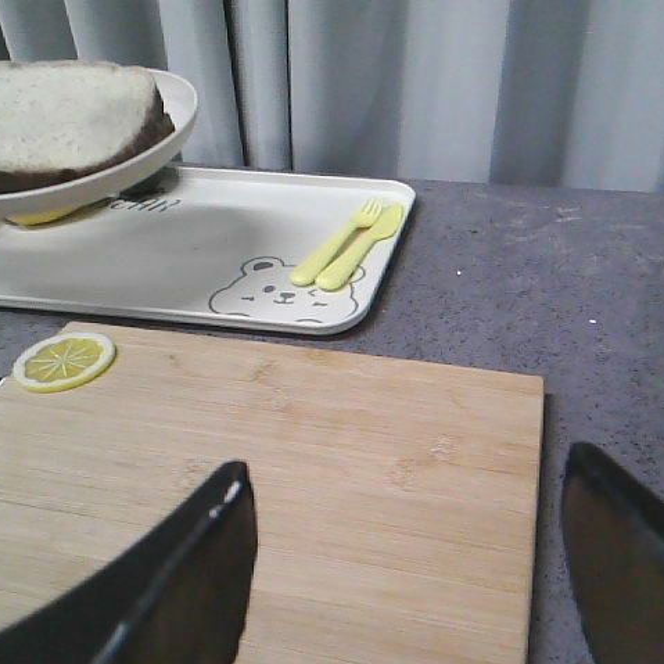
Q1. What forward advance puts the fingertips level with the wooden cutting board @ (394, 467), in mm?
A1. That'd be 208 mm.

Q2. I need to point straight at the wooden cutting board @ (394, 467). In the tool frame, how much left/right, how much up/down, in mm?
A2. Go 8 mm to the left and 128 mm down.

